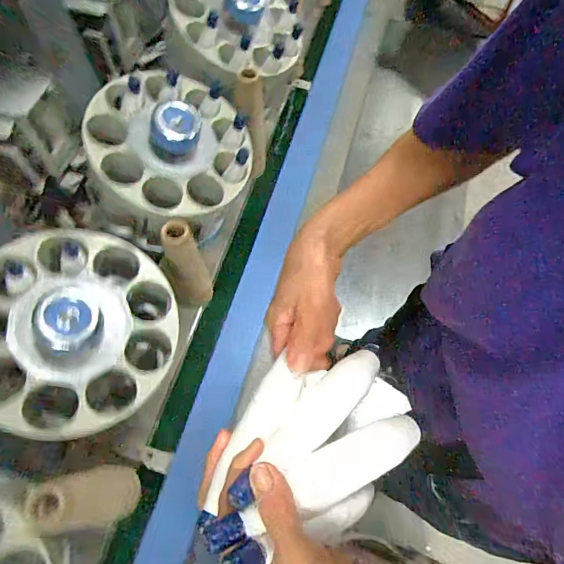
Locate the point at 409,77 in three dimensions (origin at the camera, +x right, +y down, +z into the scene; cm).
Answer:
(62.3, -99.8, 193.5)

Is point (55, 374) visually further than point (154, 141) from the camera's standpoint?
No

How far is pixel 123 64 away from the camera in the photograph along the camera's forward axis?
2.633 feet

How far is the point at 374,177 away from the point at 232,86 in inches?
18.43

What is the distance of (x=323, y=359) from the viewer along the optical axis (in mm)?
350

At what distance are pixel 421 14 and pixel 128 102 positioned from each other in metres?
2.076

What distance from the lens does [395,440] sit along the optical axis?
0.330m

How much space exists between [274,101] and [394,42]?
0.925 metres

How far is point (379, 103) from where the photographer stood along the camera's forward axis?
183.6 cm

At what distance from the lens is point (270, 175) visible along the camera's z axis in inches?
55.58

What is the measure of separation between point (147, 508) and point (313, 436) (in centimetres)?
69.3

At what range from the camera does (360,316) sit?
137.8 cm

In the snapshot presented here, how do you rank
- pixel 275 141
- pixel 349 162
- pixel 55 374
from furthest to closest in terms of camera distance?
1. pixel 349 162
2. pixel 275 141
3. pixel 55 374

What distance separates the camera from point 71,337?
43.6 centimetres

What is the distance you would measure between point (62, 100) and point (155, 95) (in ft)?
0.592

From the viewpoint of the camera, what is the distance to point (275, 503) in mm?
255

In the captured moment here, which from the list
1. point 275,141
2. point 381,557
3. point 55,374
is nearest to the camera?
point 55,374

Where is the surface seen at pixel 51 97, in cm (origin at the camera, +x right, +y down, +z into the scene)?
(-36.6, -29.4, 63.0)

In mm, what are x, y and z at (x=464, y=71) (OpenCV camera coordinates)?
(135, -156, 295)

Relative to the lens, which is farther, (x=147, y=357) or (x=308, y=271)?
(x=147, y=357)

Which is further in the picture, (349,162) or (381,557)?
(349,162)

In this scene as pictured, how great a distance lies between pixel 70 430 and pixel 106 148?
1.201 feet

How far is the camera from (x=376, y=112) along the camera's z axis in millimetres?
1845
